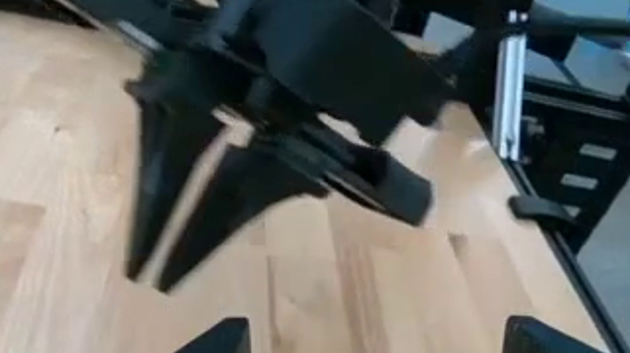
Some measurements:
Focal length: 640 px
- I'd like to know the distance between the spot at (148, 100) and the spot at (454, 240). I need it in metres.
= 0.309
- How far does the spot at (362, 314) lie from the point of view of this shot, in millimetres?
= 383
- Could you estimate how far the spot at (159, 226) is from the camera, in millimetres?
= 247
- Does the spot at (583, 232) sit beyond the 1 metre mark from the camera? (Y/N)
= N
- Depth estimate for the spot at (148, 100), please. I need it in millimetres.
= 226
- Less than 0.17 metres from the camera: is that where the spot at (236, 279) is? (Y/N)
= N
